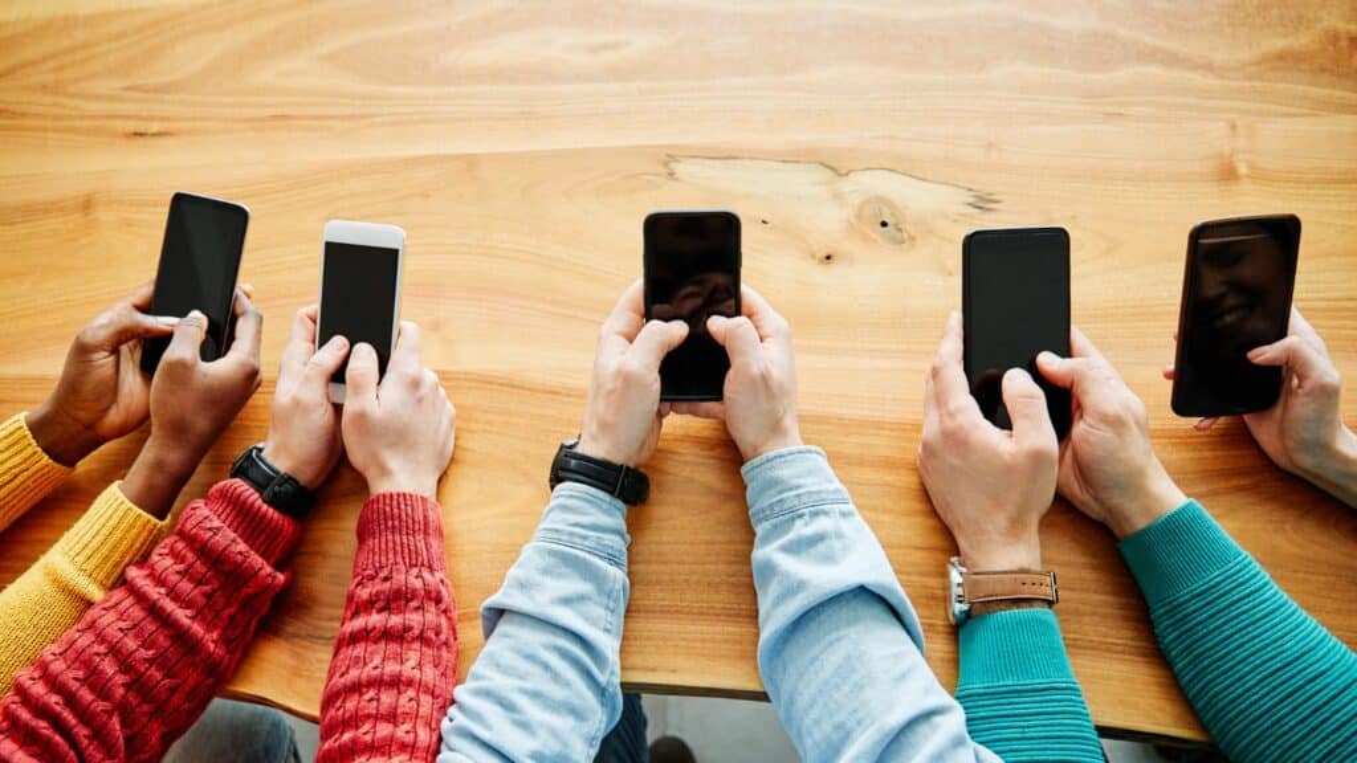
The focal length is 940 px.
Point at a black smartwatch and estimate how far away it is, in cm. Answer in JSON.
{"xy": [599, 474], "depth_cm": 65.6}
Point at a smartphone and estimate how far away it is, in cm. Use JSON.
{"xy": [1015, 313], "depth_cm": 67.9}
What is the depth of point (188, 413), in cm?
70.8
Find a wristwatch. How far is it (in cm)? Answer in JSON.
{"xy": [997, 588], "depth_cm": 62.5}
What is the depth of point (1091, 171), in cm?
74.1
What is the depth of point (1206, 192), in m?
0.730
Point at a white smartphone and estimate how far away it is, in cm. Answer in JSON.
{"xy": [359, 289], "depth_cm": 71.8}
